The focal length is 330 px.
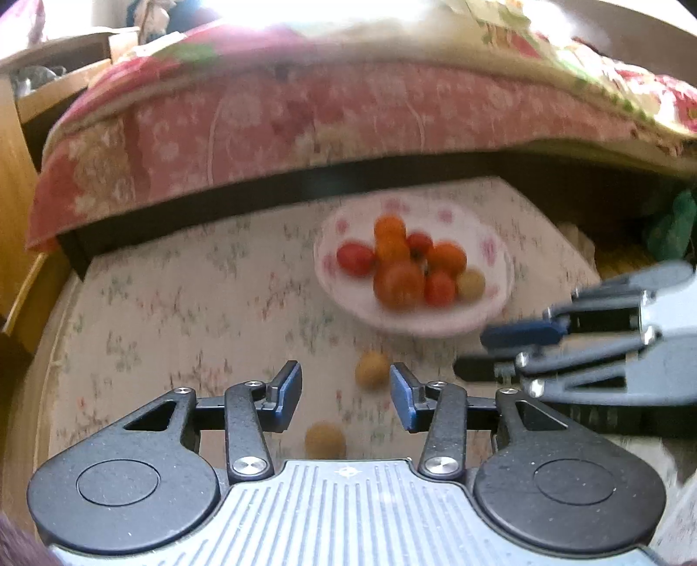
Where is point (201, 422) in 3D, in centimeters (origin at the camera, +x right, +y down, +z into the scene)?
(-4.5, 4.0, 8.7)

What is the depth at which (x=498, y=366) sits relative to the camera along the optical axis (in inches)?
5.18

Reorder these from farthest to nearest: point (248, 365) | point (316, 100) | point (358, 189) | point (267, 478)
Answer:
point (358, 189)
point (316, 100)
point (248, 365)
point (267, 478)

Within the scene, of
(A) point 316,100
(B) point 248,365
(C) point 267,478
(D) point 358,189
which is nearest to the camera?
(C) point 267,478

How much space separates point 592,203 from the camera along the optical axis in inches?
18.04

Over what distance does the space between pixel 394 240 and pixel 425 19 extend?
0.902 feet

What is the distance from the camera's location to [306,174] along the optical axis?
298 mm

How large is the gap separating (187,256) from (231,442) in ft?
0.806

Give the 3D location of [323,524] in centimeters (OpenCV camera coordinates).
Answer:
(-0.4, 4.0, 4.6)

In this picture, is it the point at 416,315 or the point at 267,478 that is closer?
the point at 267,478

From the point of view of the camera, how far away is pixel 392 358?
0.214 m

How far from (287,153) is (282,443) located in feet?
0.789

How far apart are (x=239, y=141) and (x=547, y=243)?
0.320 metres

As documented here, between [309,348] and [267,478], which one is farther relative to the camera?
[309,348]

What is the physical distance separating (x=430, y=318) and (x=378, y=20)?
0.960ft

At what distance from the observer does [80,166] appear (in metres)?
0.212

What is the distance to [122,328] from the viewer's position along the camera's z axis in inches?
8.50

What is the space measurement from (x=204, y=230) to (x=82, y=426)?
212 millimetres

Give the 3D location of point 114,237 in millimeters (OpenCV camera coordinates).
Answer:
(-237, -55, 265)

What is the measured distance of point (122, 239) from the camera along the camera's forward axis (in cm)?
27.0

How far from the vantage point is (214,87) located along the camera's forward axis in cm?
23.1

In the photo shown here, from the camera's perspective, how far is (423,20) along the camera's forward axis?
0.861 ft

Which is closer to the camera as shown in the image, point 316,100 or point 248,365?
point 248,365
